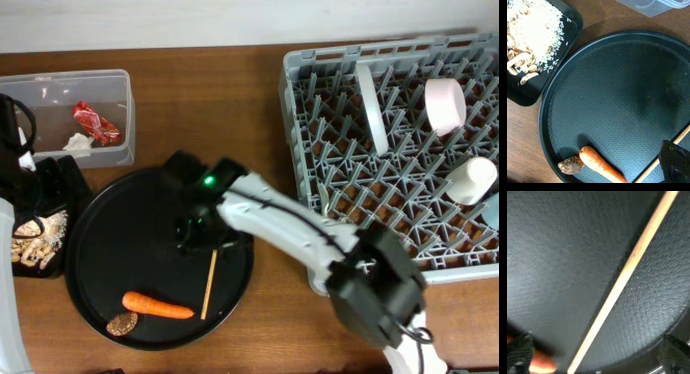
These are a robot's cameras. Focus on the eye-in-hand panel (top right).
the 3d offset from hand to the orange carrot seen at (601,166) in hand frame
Right: 4.3 cm; down: 21.0 cm; forward: 16.3 cm
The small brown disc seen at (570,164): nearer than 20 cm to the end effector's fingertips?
Nope
